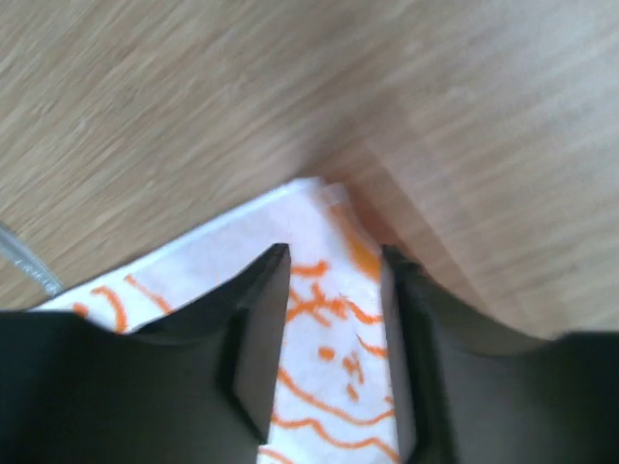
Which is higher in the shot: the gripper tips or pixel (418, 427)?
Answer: the gripper tips
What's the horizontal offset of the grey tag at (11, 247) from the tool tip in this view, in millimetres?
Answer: 197 to the left
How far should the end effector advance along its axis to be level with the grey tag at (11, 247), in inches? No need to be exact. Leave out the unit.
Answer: 2
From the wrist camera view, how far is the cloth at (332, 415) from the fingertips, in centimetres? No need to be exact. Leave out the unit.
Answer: 19
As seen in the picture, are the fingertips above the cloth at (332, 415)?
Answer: yes
